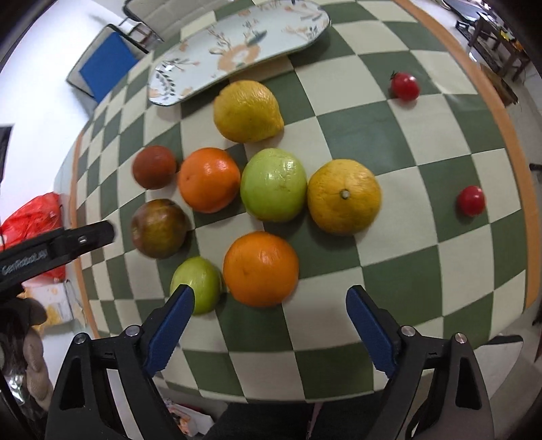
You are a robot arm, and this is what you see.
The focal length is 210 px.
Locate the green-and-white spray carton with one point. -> no green-and-white spray carton in this image
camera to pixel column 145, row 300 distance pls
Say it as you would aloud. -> twenty-seven centimetres
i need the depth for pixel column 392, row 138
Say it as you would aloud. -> sixteen centimetres
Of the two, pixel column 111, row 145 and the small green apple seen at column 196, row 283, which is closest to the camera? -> the small green apple seen at column 196, row 283
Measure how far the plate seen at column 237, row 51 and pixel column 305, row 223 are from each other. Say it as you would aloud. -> twenty-six centimetres
